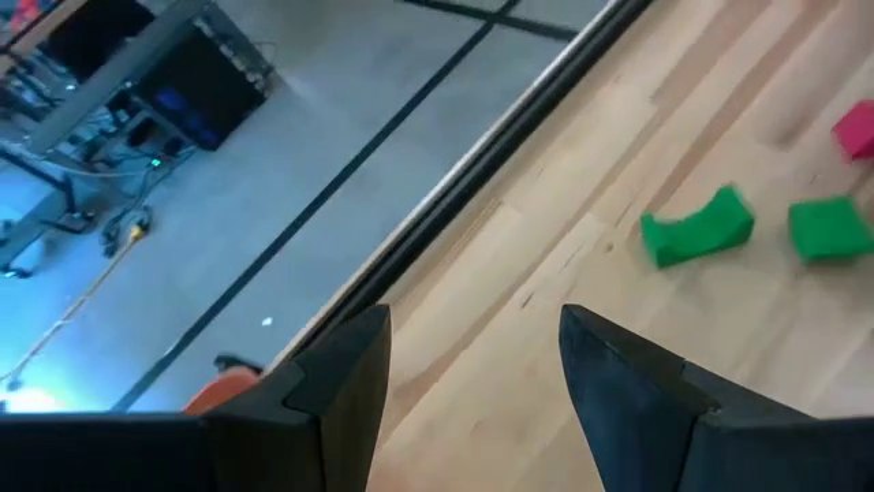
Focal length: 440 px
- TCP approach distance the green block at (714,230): 0.181 meters
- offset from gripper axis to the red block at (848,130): right by 0.260 meters; up by 0.031 meters
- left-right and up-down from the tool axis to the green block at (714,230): right by 0.170 meters; down by 0.031 meters
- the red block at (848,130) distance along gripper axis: 0.205 meters
